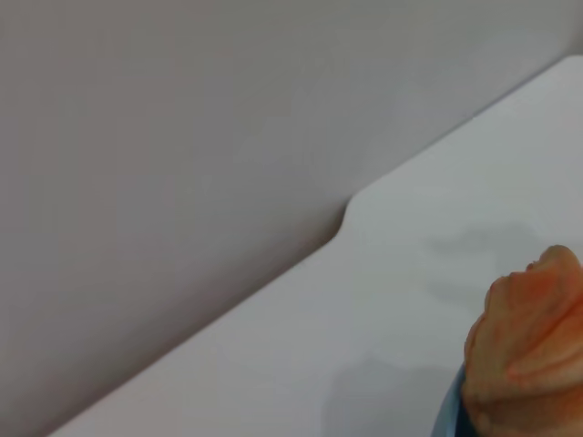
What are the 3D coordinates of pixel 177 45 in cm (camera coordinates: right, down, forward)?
(-5.0, -8.2, 25.8)

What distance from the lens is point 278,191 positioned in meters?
0.380

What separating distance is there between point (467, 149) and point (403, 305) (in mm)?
196

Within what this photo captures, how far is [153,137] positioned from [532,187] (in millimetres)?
331

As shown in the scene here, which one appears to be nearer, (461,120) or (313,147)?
(313,147)

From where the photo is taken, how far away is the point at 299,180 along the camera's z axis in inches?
15.37

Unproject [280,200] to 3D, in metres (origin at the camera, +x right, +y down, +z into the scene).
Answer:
(-0.004, -0.014, 0.387)

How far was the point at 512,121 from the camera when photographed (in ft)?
1.764

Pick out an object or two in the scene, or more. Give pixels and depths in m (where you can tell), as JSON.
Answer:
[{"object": "bread", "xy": [528, 356]}, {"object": "wall", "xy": [164, 137], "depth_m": 0.284}]

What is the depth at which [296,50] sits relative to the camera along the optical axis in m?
0.312

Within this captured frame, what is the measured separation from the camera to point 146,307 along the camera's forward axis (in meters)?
0.351

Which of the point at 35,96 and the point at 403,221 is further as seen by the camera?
the point at 403,221

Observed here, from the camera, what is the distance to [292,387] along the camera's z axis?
33.4cm

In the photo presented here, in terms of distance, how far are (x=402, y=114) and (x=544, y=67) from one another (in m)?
0.257

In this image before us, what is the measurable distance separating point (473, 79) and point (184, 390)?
359 mm

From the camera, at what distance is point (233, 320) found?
1.215 feet

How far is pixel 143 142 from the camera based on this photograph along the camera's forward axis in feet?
0.907
